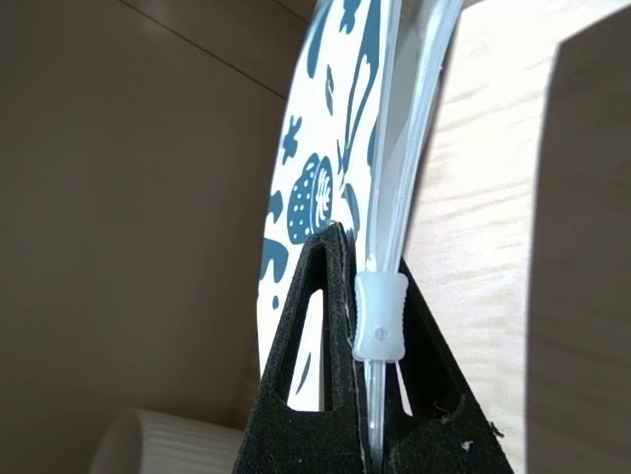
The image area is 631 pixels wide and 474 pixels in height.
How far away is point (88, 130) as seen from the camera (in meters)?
0.393

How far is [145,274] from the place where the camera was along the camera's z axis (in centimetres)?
41.6

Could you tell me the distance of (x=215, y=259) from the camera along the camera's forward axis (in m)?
0.447

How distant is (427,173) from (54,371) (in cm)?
28.8

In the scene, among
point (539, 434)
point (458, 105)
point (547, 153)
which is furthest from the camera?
point (458, 105)

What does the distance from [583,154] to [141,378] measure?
33.1 centimetres

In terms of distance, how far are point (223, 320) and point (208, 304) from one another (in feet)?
0.062

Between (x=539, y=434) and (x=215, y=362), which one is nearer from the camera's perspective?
(x=539, y=434)

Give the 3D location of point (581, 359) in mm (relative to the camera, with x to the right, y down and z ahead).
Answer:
(110, 51, 230)

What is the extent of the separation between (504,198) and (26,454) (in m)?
0.356

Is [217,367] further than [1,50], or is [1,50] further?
[217,367]

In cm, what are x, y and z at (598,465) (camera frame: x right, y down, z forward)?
(10.8, 8.7, 20.9)

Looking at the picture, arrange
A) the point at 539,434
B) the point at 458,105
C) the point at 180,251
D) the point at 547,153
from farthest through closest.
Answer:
the point at 180,251 → the point at 458,105 → the point at 547,153 → the point at 539,434

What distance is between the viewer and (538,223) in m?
0.270

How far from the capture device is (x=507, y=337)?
10.22 inches

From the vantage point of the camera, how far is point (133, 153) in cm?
41.1

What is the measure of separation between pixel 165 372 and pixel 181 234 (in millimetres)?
109

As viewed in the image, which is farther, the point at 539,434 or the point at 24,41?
the point at 24,41

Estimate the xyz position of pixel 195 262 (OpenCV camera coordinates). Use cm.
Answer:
(-9.6, 2.0, 43.7)

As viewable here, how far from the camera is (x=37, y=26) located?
0.374 m

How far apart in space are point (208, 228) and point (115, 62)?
0.456 ft

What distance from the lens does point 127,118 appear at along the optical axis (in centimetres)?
40.7

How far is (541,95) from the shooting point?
0.299 meters
